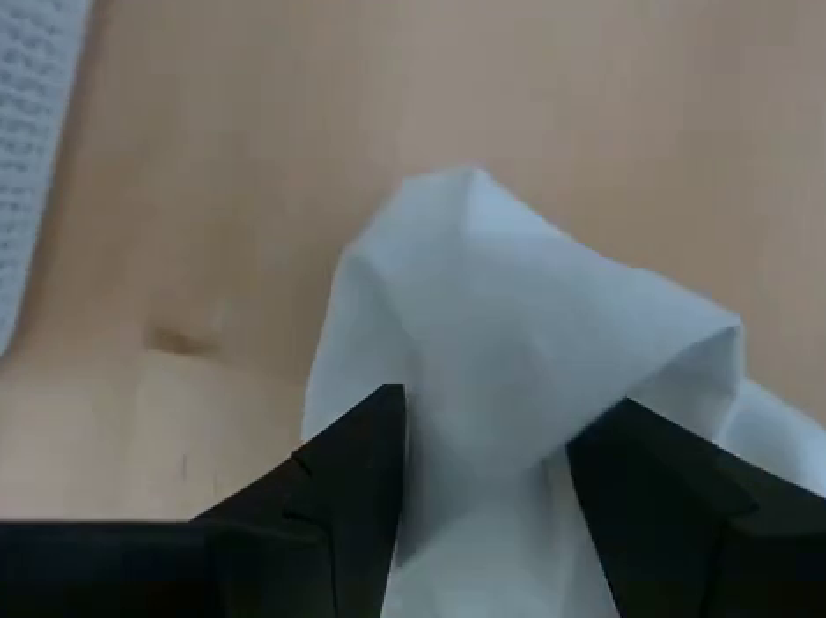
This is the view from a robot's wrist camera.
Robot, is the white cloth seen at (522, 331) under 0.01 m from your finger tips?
No.
